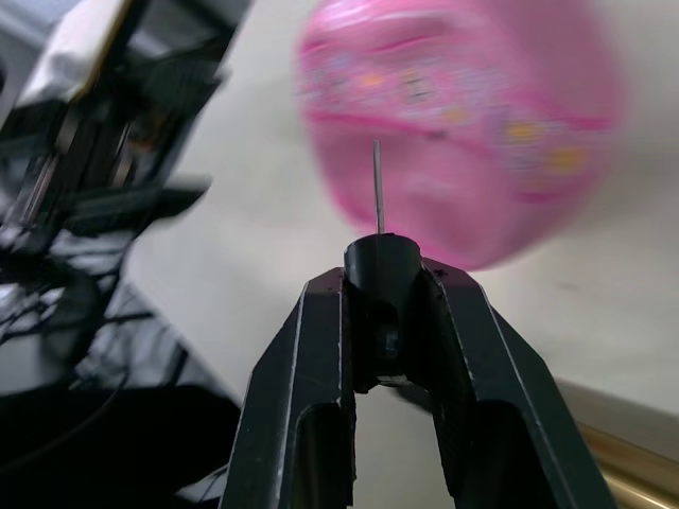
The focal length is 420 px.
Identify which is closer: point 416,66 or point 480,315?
point 480,315

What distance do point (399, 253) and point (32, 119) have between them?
7.87 inches

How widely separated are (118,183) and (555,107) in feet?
0.698

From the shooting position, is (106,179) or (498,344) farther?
(106,179)

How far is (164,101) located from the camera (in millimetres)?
236

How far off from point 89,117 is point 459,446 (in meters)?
0.232

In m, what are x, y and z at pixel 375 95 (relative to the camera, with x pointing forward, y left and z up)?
(0.225, -0.019, 0.083)

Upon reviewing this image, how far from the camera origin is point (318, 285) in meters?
0.083

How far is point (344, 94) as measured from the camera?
0.228 meters

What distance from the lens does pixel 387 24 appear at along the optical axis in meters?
0.180

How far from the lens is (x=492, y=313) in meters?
0.070

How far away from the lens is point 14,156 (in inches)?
7.39

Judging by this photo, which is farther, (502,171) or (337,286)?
(502,171)

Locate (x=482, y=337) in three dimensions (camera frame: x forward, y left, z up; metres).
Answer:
(0.065, -0.022, -0.014)

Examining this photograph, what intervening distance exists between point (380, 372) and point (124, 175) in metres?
0.210

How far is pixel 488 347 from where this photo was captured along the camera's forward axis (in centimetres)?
6.4

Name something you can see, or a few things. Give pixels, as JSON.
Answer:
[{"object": "needle", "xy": [378, 185]}]

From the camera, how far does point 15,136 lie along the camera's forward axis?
186 millimetres
